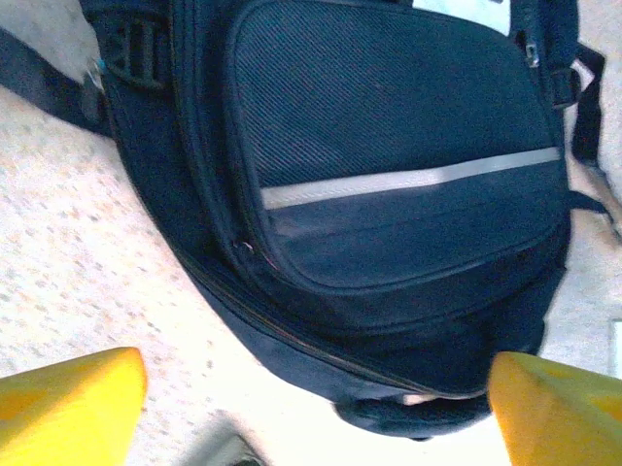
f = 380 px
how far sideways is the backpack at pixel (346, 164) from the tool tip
right: 15 millimeters
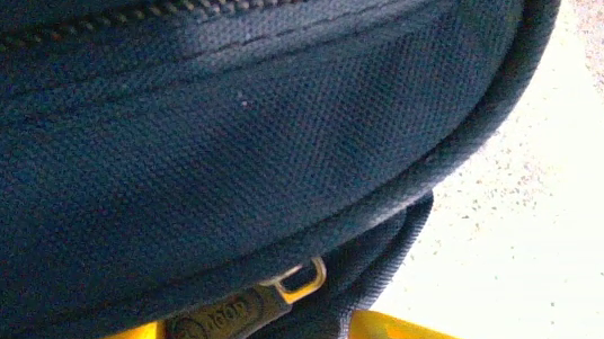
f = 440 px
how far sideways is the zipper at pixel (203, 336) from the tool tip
left: 11 millimeters
